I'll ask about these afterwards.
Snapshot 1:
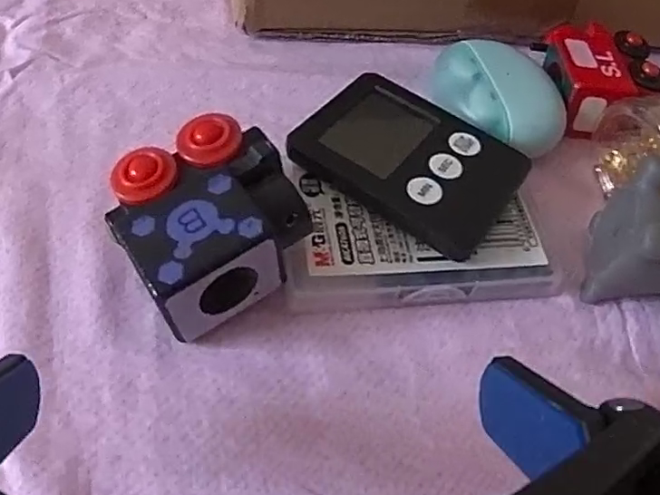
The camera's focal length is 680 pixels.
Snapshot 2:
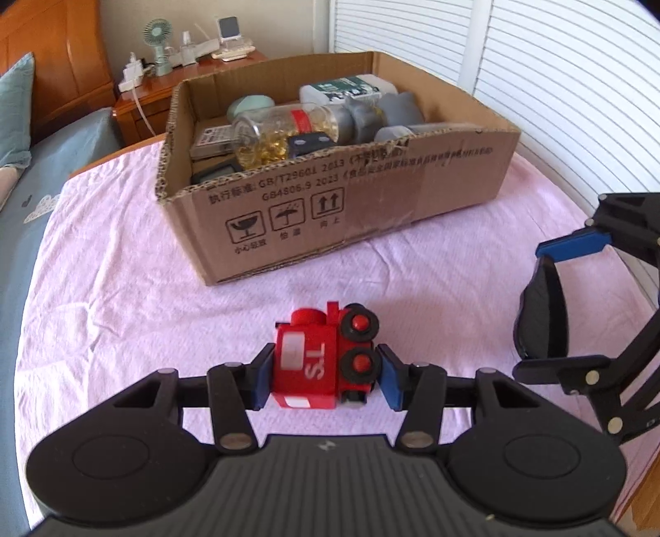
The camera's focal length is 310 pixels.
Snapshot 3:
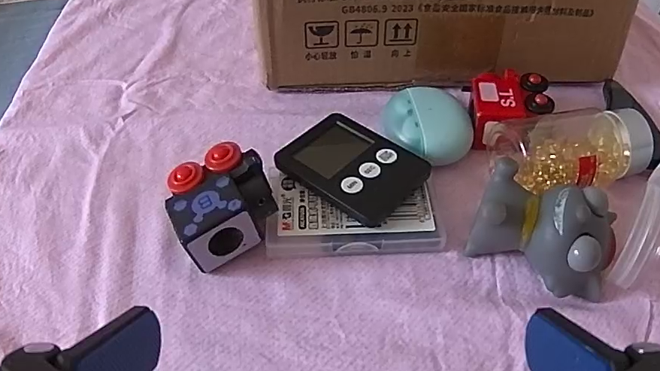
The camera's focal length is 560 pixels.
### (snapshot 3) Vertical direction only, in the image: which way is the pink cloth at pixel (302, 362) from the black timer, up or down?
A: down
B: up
A

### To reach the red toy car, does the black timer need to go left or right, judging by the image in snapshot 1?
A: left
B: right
B

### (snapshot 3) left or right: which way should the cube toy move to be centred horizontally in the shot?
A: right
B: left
A

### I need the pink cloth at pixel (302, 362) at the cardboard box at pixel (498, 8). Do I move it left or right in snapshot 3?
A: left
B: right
B

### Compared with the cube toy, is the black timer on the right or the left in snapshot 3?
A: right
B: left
A

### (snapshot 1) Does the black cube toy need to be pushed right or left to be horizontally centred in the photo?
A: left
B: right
B

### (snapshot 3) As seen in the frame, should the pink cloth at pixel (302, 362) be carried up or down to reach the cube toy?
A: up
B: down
A

